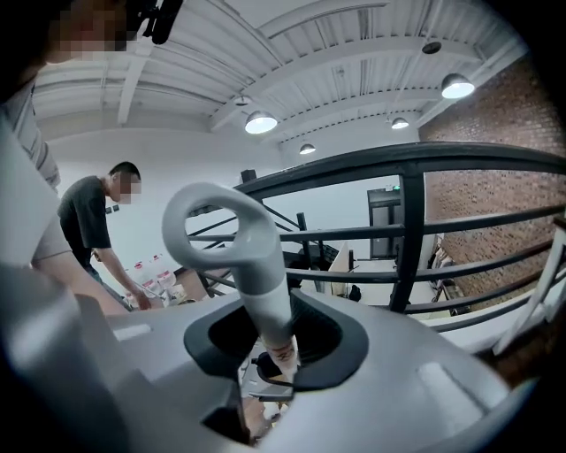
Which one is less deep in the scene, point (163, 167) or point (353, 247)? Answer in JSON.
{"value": "point (163, 167)"}
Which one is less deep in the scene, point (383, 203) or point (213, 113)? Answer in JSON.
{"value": "point (213, 113)"}
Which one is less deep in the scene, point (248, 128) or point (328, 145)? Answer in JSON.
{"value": "point (248, 128)"}
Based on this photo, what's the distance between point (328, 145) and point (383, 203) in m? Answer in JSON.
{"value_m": 3.22}
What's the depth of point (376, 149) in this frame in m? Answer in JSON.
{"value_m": 0.27}
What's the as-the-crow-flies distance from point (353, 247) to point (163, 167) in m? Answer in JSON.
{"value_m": 6.62}
